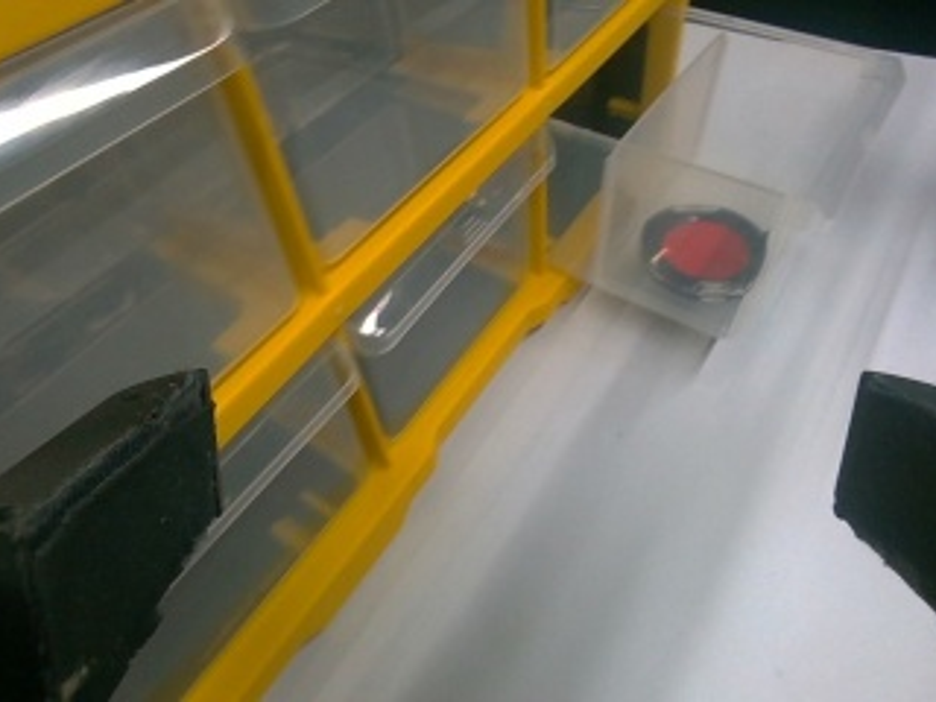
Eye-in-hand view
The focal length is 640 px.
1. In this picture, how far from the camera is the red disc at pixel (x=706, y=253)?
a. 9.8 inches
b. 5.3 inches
a.
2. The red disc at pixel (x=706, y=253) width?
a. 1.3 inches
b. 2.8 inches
a.
